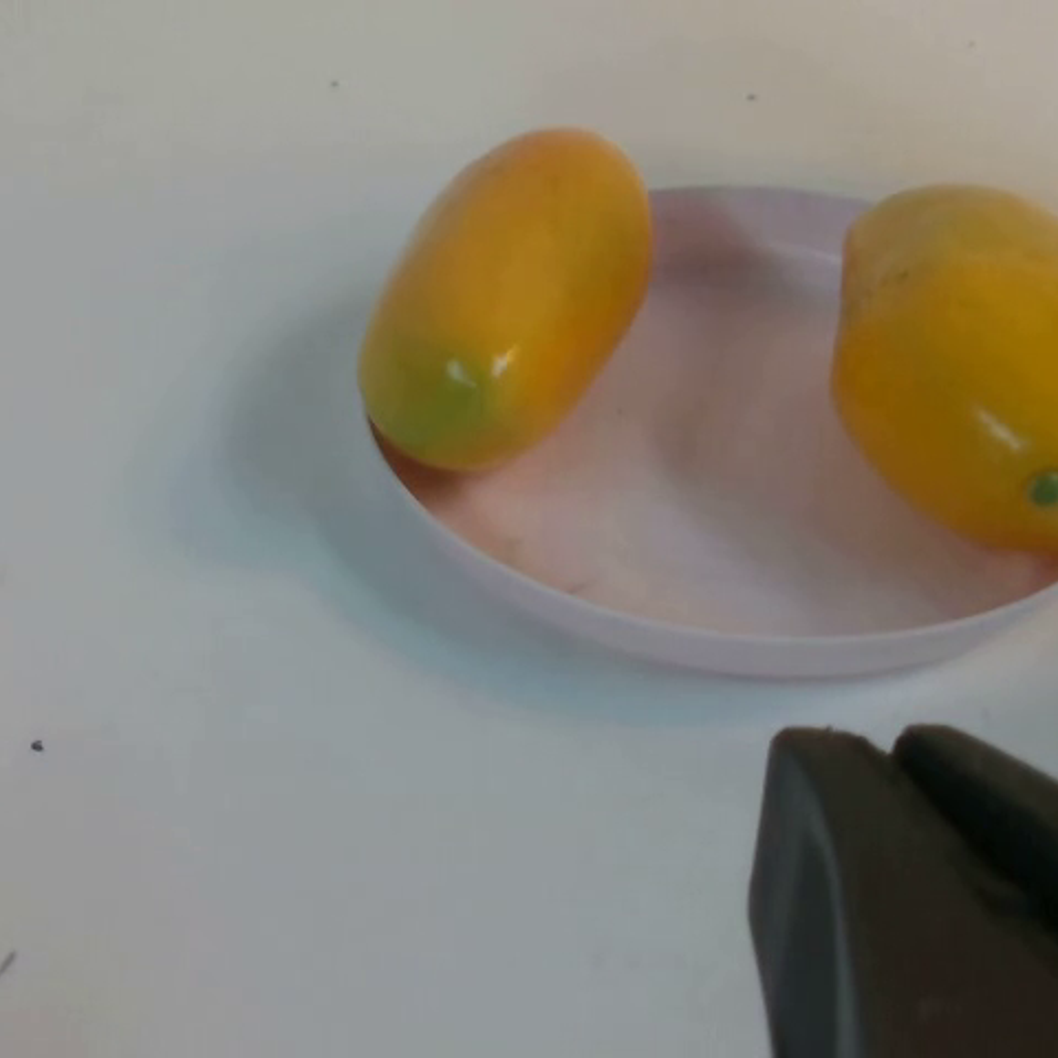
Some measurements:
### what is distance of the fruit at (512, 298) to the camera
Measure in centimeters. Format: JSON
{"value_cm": 29.0}

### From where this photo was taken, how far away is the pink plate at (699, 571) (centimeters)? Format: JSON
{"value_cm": 29.5}

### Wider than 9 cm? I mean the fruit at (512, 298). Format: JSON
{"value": false}

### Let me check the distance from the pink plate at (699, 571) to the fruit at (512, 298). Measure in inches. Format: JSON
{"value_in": 2.9}

